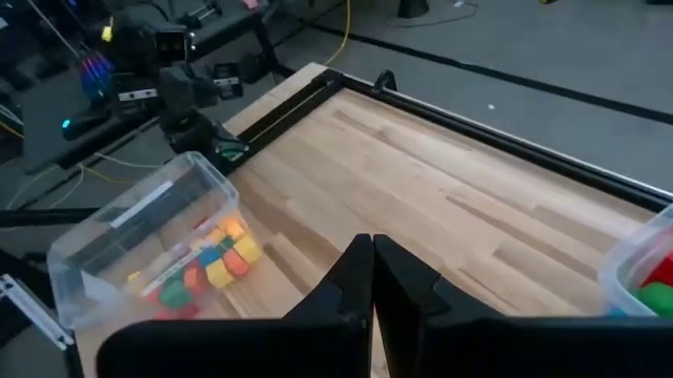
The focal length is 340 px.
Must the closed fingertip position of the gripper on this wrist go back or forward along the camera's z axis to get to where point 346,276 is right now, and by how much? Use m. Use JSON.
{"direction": "back", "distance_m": 0.034}

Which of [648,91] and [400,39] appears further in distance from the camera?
[400,39]

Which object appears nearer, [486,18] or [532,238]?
[532,238]

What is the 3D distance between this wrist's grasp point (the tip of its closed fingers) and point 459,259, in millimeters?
415

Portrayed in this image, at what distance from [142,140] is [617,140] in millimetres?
2969

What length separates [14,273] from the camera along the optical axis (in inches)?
21.62

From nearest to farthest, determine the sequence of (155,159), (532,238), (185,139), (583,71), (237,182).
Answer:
(532,238) → (185,139) → (237,182) → (583,71) → (155,159)

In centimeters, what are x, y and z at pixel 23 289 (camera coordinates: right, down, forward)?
(-51.8, 16.3, 55.0)

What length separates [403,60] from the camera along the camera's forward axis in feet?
8.17

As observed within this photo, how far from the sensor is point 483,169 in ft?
1.89

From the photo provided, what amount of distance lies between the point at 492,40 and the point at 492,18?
0.32 m

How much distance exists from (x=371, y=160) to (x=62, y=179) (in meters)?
2.83

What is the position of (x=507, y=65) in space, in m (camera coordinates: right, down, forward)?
(1.036, -0.779, 2.138)

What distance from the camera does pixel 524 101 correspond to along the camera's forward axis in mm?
1892

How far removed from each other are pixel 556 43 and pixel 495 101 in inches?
26.71

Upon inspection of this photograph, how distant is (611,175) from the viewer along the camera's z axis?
19.47 inches

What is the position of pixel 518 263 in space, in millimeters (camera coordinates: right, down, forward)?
(238, 100, 460)

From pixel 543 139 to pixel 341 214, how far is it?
59.63 inches

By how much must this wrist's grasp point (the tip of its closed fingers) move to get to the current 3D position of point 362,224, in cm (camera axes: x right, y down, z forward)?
(2.2, 4.0, 45.9)

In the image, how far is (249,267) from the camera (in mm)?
568

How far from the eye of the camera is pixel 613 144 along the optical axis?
156.9cm

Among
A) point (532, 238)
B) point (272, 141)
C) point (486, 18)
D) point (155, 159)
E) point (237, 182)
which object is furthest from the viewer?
point (486, 18)

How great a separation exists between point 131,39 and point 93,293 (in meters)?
0.35

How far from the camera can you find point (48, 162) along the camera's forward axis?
0.86 metres

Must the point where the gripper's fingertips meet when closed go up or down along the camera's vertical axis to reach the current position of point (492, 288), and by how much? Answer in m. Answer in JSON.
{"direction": "down", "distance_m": 0.112}

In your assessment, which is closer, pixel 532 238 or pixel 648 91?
pixel 532 238

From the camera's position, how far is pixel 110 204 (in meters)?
0.53
